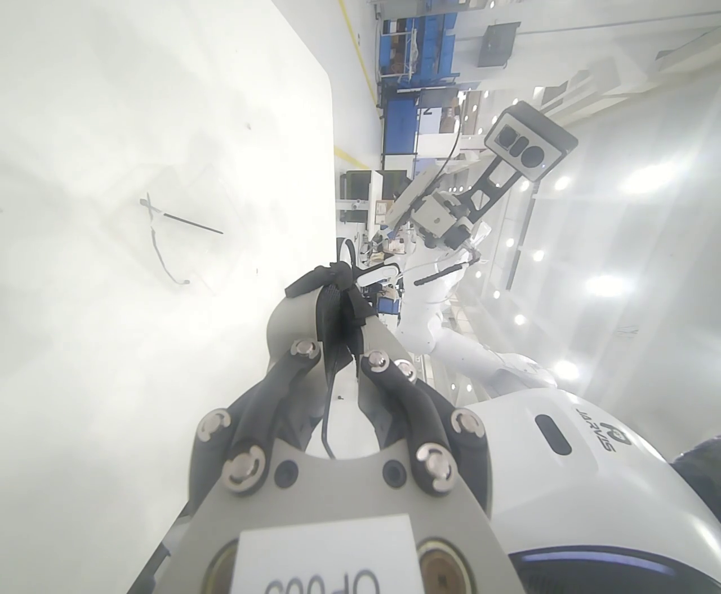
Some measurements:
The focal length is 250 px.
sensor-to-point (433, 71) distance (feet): 13.9
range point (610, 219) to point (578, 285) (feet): 3.7
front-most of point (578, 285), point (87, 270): point (87, 270)
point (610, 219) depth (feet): 13.0
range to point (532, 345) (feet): 17.3
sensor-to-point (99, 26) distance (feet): 0.6
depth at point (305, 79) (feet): 1.7
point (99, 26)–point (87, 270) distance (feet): 0.6
